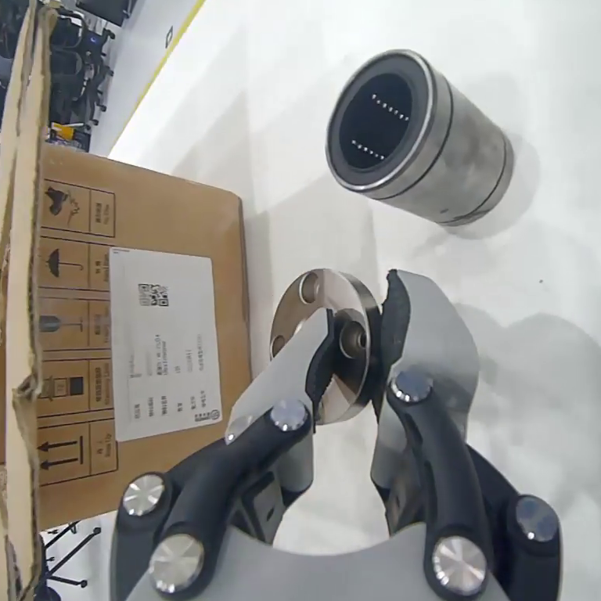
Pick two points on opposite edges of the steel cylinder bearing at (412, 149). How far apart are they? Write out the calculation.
True span ≈ 8.3 cm
Endpoints: (344, 86), (484, 215)
Span in pixels = √((484 − 344)² + (215 − 86)²) = 190 px
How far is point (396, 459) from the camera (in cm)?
8.8
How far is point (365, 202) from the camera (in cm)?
23.4
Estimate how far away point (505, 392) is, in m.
0.17
